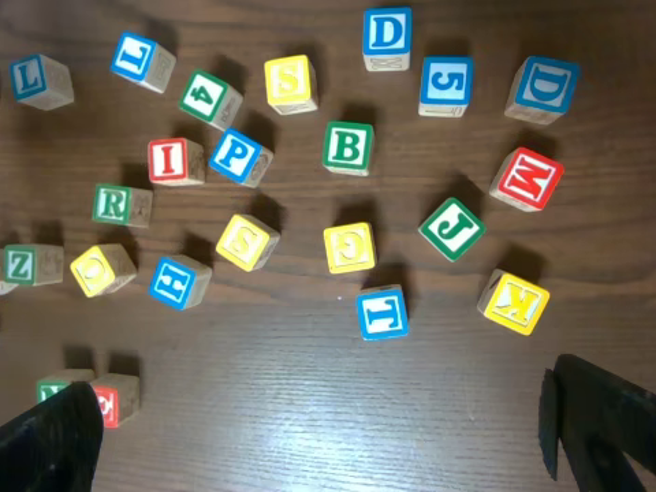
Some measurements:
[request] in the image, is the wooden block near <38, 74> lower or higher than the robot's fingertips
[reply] higher
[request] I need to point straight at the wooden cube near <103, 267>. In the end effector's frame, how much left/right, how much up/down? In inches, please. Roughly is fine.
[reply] left by 6 in, down by 3 in
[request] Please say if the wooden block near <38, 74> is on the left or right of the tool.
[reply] left
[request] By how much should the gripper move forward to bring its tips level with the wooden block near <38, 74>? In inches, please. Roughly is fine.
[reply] 11 in
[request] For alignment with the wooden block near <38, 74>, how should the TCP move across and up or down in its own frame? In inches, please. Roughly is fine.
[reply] left by 8 in, up by 2 in
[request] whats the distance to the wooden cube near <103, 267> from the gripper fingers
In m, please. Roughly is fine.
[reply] 0.28 m
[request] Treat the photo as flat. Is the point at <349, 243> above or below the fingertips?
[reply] above
